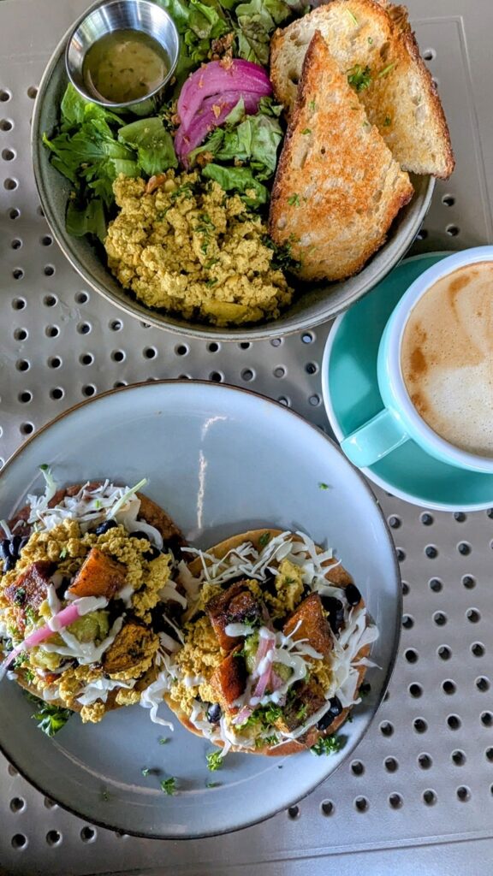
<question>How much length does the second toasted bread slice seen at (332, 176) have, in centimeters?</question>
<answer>13.0cm</answer>
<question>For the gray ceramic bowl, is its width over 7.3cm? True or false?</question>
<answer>True</answer>
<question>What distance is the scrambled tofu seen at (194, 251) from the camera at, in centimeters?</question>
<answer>42.5cm</answer>
